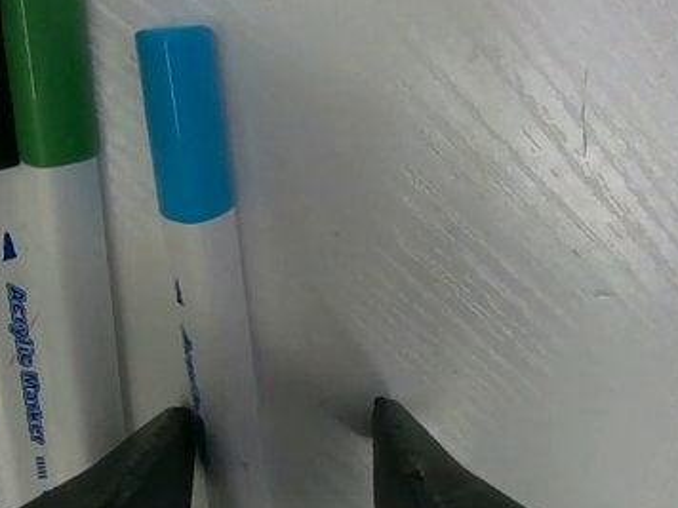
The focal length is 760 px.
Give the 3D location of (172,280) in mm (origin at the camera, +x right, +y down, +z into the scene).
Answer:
(-31, 5, 138)

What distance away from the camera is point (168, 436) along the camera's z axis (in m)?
0.120

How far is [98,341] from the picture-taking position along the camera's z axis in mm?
140

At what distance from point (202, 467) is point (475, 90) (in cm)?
8.8

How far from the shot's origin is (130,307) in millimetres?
139

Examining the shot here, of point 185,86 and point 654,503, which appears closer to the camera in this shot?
point 185,86

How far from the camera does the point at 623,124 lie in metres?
0.135

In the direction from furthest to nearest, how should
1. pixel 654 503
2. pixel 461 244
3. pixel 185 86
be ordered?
pixel 654 503 > pixel 461 244 > pixel 185 86

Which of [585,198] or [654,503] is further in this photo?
[654,503]

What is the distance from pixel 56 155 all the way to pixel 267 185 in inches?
1.41

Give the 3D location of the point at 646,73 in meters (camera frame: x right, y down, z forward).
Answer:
(0.052, -0.030, 0.132)

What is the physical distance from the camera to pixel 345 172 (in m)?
0.134

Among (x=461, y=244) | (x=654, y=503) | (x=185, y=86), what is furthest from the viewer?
(x=654, y=503)

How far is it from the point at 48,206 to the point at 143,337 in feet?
0.098

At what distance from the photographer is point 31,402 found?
14.1 centimetres

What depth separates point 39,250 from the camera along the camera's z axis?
0.132 m

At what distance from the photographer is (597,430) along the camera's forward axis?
0.155 meters

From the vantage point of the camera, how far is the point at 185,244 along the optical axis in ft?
0.419

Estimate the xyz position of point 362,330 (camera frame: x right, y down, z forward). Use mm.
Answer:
(4, 15, 144)

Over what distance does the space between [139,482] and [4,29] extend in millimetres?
74

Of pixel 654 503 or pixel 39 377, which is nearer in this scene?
pixel 39 377

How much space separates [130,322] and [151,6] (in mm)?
56

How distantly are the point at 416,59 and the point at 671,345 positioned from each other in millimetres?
75
